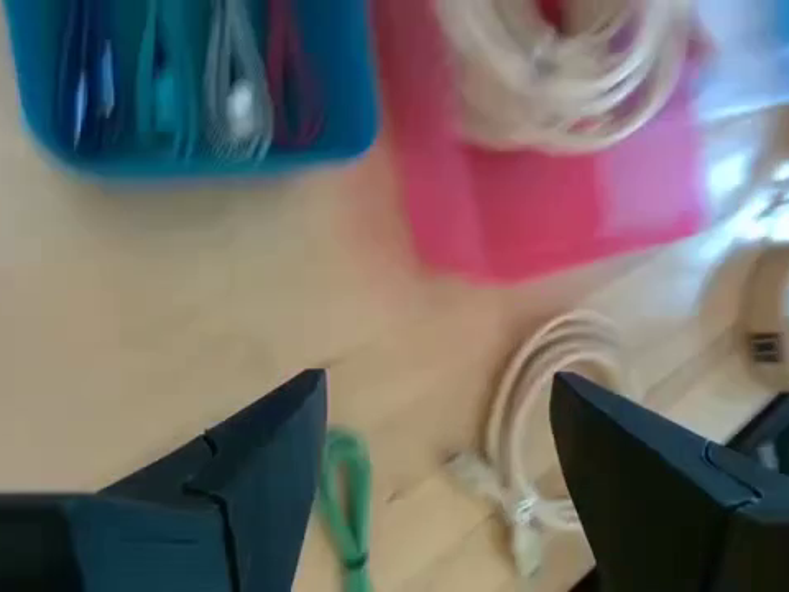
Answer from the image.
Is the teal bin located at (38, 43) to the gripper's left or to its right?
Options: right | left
left
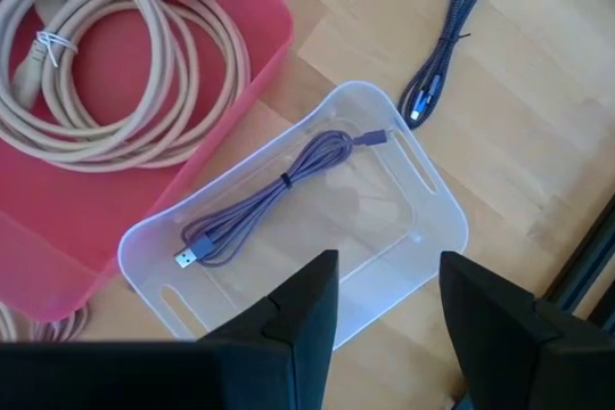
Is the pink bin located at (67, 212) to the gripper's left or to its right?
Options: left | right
left
